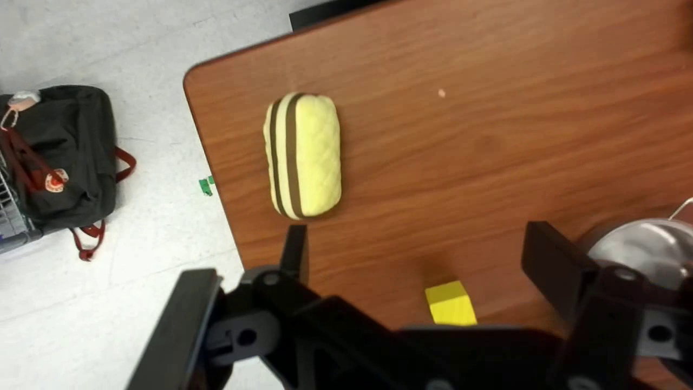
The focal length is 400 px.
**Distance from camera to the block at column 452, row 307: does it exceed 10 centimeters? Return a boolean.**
true

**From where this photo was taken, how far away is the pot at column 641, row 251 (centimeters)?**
Looks like 30.2 centimeters.

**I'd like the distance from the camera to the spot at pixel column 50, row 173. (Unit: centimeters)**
Approximately 102.3 centimeters.

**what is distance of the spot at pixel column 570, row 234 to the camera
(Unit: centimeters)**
It's 31.5 centimeters away.

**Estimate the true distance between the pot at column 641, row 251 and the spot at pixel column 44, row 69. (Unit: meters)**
The distance is about 1.350 meters.

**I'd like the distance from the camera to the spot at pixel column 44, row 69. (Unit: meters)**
Depth: 1.073 meters.

